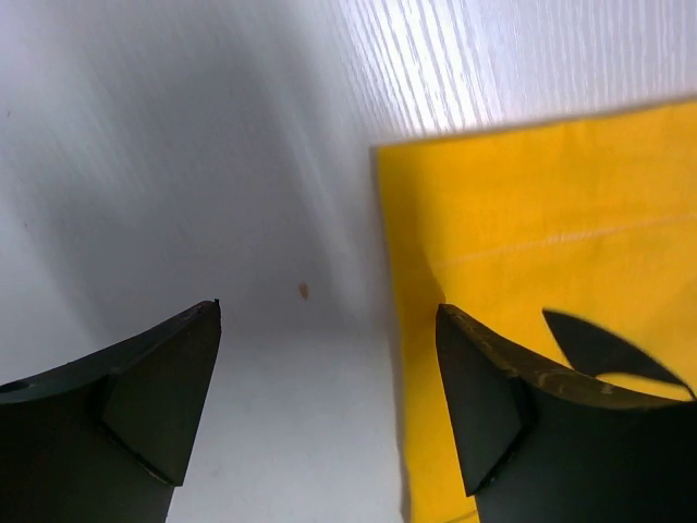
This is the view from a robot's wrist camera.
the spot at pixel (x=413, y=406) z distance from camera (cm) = 18.2
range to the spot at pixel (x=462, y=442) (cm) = 11.5
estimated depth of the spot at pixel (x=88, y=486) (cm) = 7.5
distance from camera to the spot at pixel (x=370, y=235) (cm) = 15.1
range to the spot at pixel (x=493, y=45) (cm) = 12.8
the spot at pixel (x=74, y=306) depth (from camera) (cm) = 15.9
